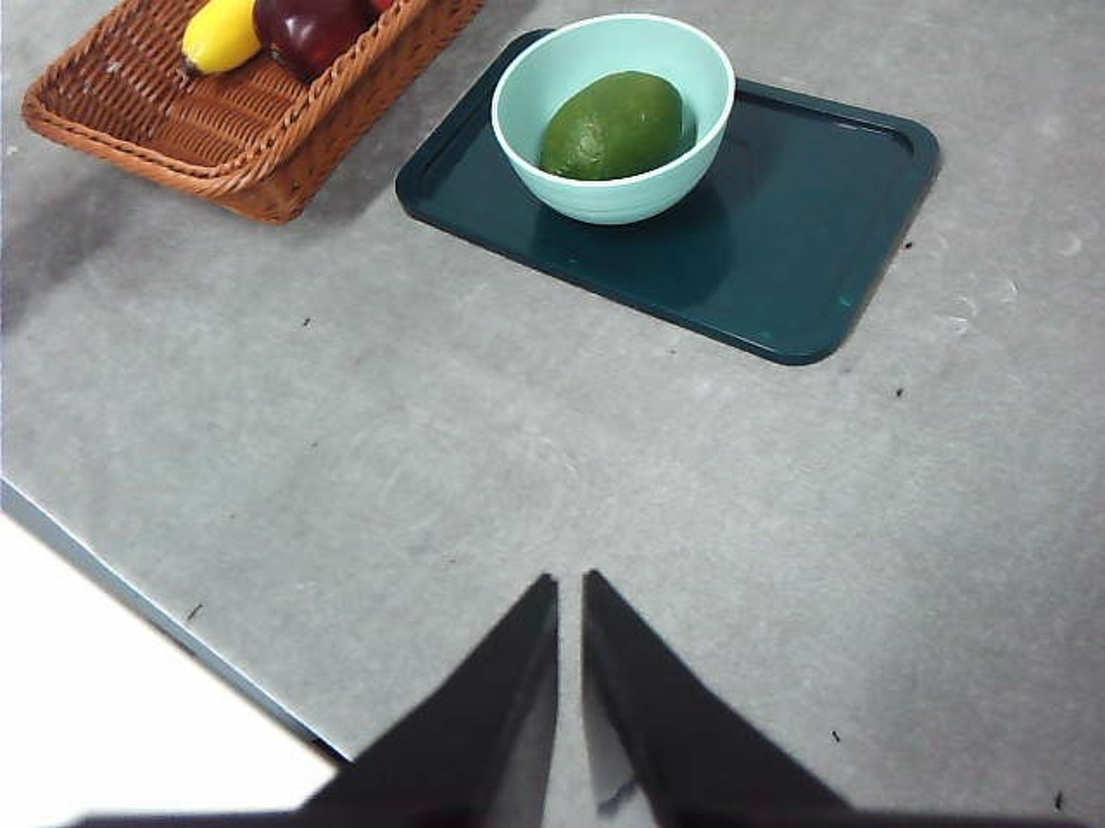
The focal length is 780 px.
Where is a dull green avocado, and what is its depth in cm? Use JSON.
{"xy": [612, 123], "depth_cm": 38.4}
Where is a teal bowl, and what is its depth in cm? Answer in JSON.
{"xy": [691, 69], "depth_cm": 40.7}
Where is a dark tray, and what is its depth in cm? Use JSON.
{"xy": [812, 226], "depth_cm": 39.9}
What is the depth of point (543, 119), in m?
0.423
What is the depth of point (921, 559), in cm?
31.5
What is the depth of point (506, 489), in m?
0.357
